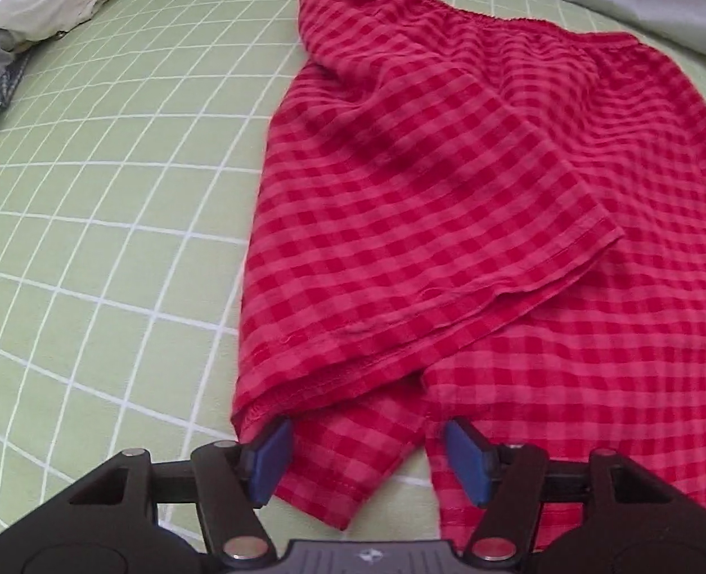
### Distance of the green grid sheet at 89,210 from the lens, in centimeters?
22.6 centimeters.

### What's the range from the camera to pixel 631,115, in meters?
0.246 meters.

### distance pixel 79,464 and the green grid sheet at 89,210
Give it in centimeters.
15.3 centimeters.

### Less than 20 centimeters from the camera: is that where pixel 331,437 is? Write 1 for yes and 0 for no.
1

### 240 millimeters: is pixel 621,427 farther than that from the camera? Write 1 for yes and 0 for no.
0

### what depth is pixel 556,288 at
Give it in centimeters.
17.3 centimeters.

